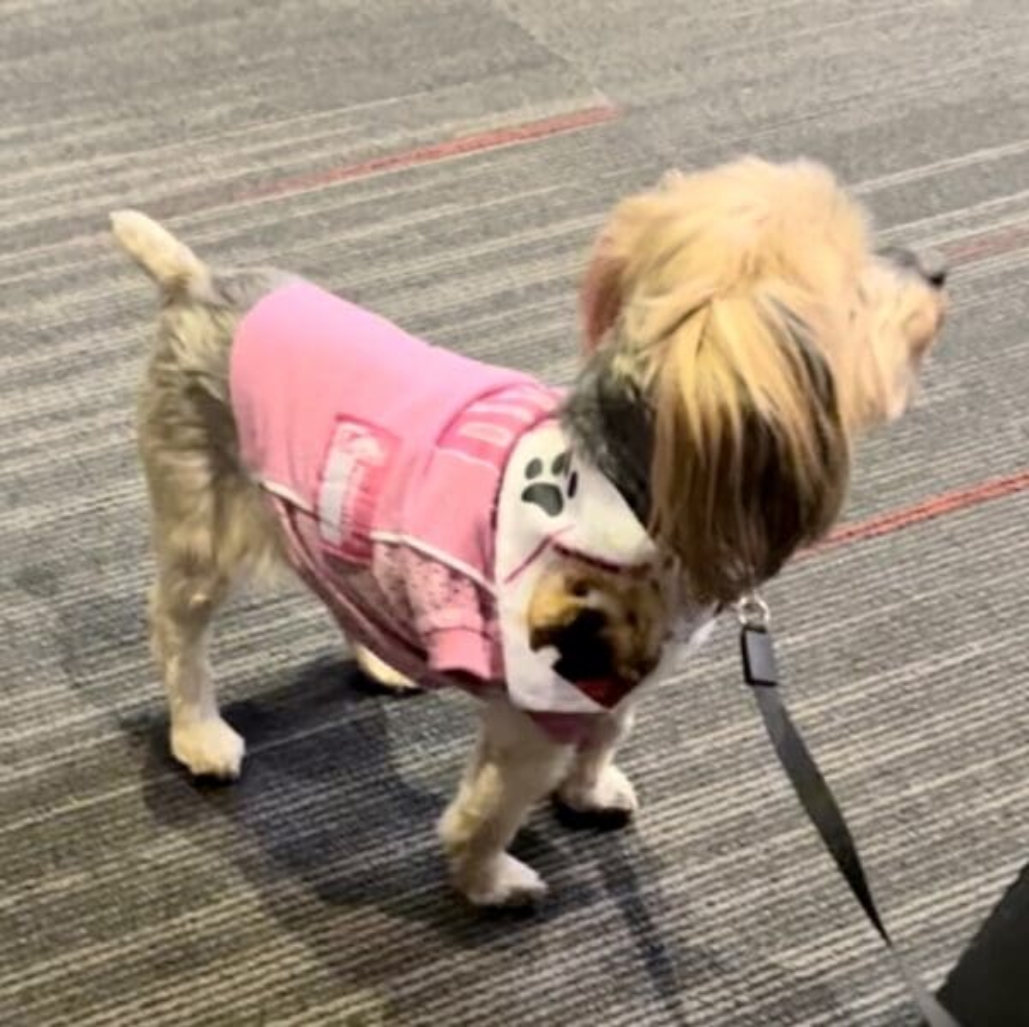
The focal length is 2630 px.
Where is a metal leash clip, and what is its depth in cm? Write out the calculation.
Pixel: (757, 642)
Edges: (750, 594), (764, 686)
Span in the image = √((764 - 750)² + (686 - 594)²) = 93 px
True span ≈ 4.6 cm
Distance = focal length · true span / span in the image = 2630 · 4.6 / 93 = 130.1 cm
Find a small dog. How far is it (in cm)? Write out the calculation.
Pixel: (523, 474)
Edges: (153, 604), (942, 316)
Span in the image = √((942 - 153)² + (604 - 316)²) = 840 px
True span ≈ 41.1 cm
Distance = focal length · true span / span in the image = 2630 · 41.1 / 840 = 128.7 cm
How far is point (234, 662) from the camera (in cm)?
162.4
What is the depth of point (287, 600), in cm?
166.7
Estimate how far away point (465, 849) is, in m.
1.444
